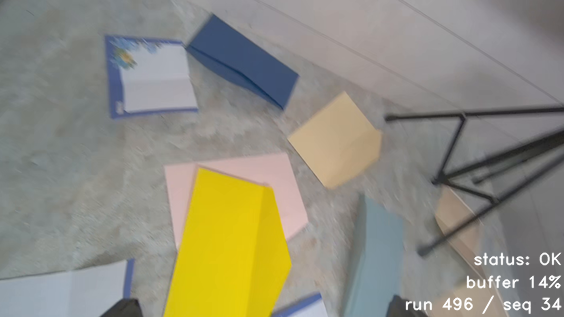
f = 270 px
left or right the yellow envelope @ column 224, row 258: Left
